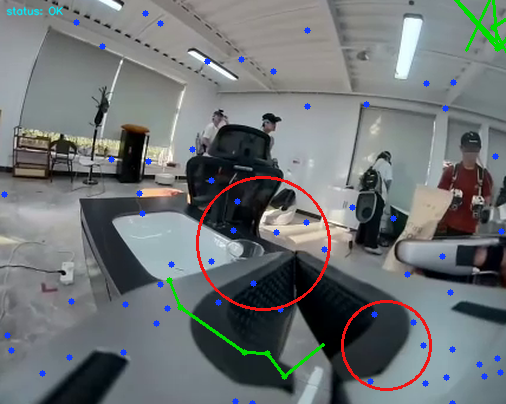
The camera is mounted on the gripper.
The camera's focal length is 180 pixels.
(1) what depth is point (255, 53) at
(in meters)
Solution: 2.56m from the camera.
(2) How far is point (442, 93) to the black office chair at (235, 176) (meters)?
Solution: Somewhere around 3.86m.
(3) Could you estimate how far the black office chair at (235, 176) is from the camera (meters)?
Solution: 0.93m.
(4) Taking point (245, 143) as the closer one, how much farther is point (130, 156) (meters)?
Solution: Estimated 2.53m.
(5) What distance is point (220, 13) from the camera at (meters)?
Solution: The camera is 1.66m from point (220, 13).
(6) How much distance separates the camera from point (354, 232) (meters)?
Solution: Estimated at 2.94m.
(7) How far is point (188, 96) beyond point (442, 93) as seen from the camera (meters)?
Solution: That's about 2.38m.
